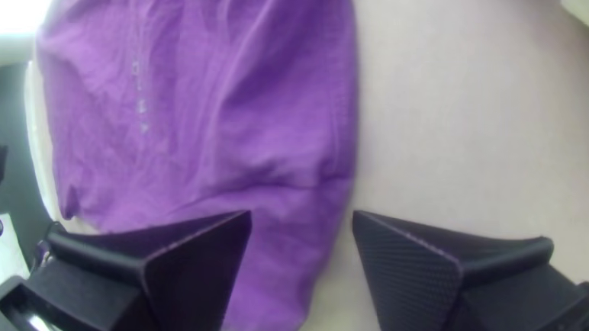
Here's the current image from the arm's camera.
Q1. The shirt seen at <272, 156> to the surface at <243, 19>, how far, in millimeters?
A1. Estimated: 69mm.

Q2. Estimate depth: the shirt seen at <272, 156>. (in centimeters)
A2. About 11.3cm.

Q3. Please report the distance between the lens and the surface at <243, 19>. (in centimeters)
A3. About 11.2cm from the camera.

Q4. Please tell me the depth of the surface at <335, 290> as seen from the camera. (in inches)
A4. 5.9in from the camera.

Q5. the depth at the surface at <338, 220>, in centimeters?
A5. It's about 12.0cm away.

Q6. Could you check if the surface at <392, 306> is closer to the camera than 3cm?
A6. no

